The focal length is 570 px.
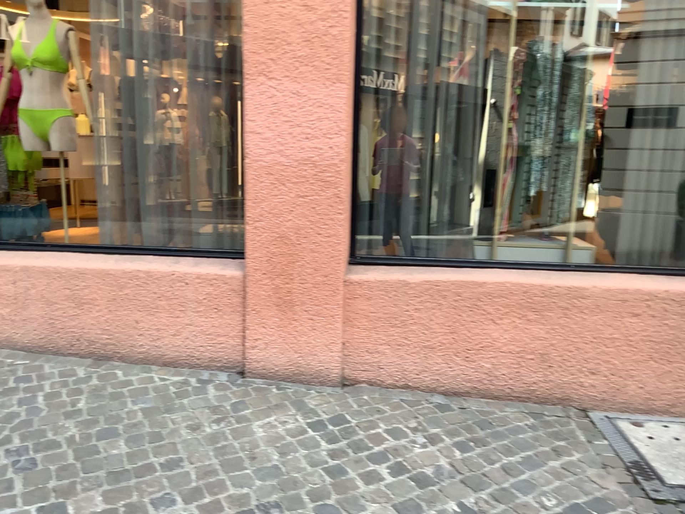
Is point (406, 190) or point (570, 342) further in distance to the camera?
point (406, 190)

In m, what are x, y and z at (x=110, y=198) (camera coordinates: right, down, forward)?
(-1.34, -0.35, 3.35)

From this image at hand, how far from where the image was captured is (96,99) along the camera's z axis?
3283 mm

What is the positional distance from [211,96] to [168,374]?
5.05 ft

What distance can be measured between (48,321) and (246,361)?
3.56ft

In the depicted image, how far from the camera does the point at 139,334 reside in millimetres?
3006

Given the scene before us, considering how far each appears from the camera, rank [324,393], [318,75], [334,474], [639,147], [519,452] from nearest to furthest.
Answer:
1. [334,474]
2. [519,452]
3. [318,75]
4. [324,393]
5. [639,147]

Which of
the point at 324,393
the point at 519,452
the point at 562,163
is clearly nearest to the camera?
the point at 519,452

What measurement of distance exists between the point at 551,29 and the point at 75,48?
2730mm

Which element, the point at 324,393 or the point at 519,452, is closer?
the point at 519,452

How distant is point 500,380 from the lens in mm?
2893

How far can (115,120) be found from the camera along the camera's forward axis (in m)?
3.27

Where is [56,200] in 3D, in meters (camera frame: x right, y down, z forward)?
(-1.93, -0.39, 3.91)

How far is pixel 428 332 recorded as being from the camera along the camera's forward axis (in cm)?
288

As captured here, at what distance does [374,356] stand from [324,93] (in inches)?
52.0

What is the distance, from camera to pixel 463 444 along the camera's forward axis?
244 centimetres

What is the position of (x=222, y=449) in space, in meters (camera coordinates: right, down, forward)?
(-0.46, 0.78, 2.30)

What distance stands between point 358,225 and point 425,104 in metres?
0.76

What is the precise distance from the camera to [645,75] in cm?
300

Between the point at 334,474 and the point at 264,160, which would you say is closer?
the point at 334,474

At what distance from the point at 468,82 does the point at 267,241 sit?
1406 mm

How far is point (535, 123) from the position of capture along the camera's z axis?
3.32 metres

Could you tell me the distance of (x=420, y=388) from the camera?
2.91 m
